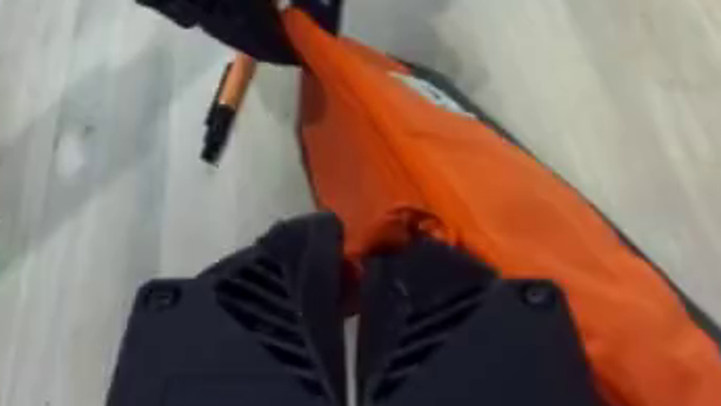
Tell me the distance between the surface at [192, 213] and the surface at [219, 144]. 41 millimetres
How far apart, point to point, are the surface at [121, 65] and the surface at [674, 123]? 342 millimetres
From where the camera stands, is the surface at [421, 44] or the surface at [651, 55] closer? the surface at [651, 55]
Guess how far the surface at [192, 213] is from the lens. 395 millimetres
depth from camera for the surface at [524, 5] 363 millimetres
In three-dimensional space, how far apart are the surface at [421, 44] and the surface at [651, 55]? 111 millimetres
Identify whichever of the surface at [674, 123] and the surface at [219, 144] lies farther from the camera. the surface at [219, 144]
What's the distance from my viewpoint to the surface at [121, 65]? 490 millimetres
